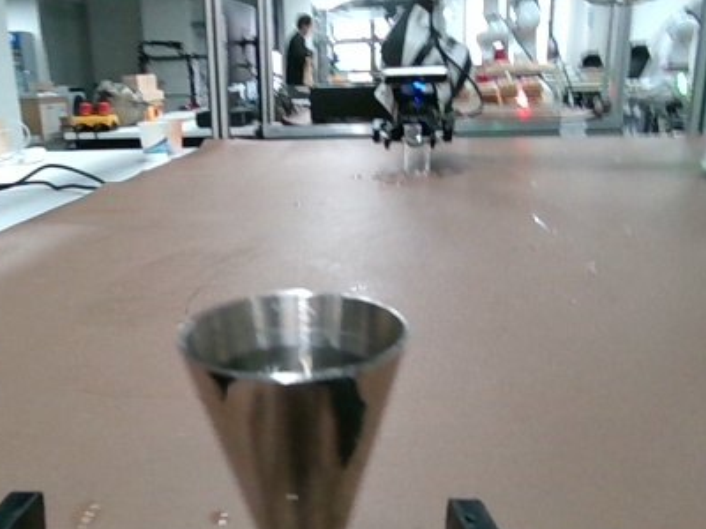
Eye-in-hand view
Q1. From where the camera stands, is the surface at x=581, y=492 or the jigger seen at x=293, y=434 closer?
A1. The jigger seen at x=293, y=434 is the nearer one.

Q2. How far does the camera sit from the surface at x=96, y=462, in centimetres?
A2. About 30 cm from the camera.

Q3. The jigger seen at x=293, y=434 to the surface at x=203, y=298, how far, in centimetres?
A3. They're about 37 cm apart.

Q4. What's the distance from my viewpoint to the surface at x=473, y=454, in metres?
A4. I'd say 0.32 m.

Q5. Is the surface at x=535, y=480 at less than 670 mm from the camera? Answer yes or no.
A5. yes

